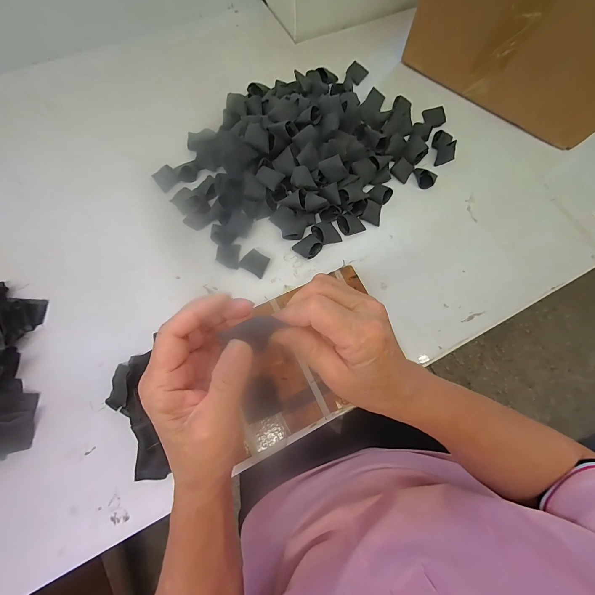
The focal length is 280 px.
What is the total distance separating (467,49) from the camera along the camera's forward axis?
0.513 meters

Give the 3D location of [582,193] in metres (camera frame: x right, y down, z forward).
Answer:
(0.520, -0.190, 0.518)

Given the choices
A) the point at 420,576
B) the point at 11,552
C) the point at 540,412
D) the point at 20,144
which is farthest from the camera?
the point at 540,412

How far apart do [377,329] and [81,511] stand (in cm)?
42.9

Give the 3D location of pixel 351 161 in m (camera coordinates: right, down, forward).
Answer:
(0.089, -0.224, 0.468)

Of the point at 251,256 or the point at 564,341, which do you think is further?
the point at 564,341

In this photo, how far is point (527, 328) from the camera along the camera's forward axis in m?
1.233

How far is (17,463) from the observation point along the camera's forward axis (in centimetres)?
35.9

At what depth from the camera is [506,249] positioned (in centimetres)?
48.4

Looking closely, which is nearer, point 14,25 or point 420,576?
point 420,576

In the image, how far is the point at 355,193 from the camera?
1.432 ft

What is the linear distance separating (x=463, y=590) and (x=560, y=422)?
52.90 inches

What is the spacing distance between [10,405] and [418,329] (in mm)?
565

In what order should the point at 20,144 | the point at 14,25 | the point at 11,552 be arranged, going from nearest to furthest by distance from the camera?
the point at 11,552, the point at 20,144, the point at 14,25

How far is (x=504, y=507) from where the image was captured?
227 mm

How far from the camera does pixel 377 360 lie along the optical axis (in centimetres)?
17.0

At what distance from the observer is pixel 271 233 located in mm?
466

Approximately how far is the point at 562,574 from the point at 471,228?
447mm

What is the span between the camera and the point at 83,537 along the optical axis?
1.094 ft

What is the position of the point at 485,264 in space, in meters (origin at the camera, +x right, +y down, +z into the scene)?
(0.312, -0.054, 0.470)

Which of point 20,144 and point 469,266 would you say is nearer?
point 469,266

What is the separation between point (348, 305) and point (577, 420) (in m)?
1.508

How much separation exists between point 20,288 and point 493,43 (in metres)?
0.866
